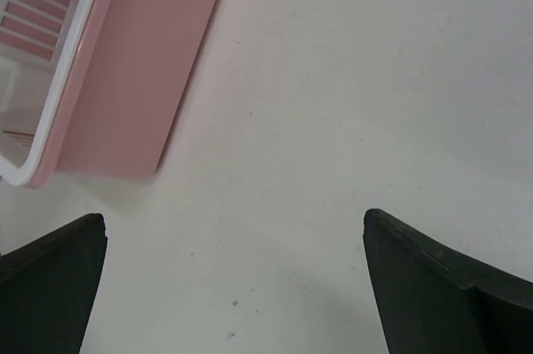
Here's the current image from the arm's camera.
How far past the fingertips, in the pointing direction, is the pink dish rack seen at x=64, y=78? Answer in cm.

roughly 20.0 centimetres

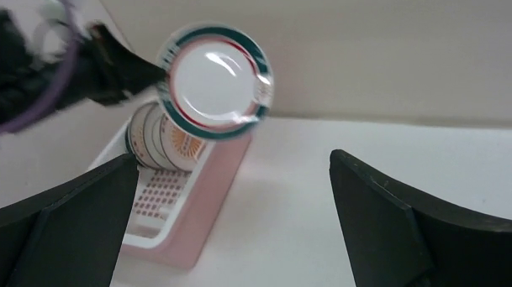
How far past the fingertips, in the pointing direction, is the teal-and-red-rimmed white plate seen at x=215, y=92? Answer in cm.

roughly 25.9 centimetres

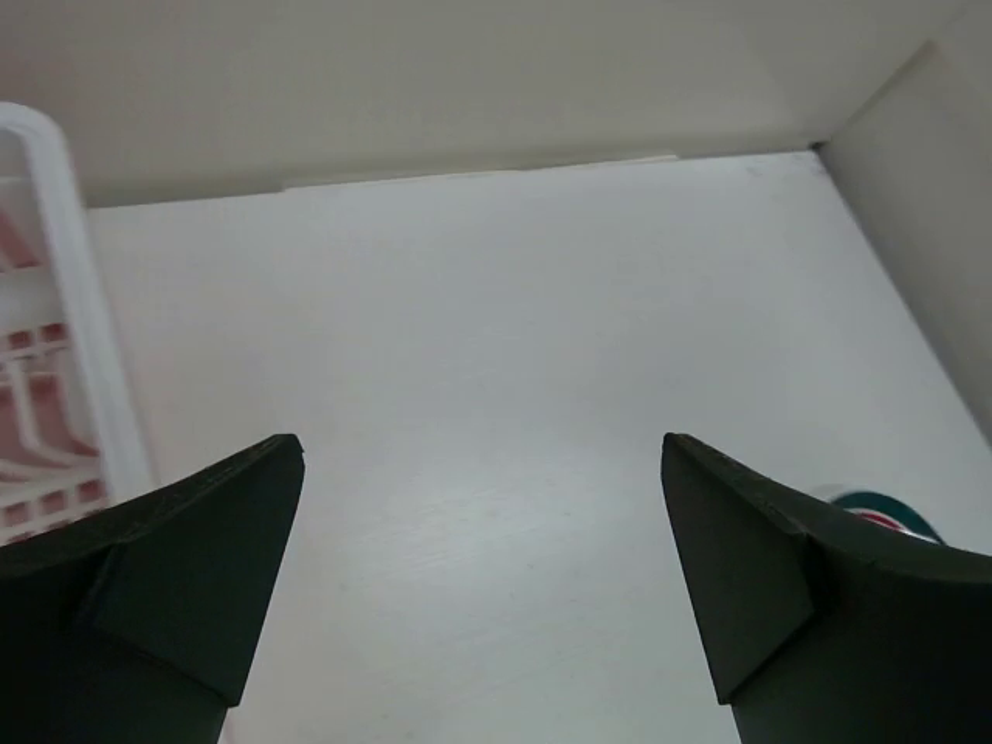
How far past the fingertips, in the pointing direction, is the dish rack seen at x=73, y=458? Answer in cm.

roughly 11.4 centimetres

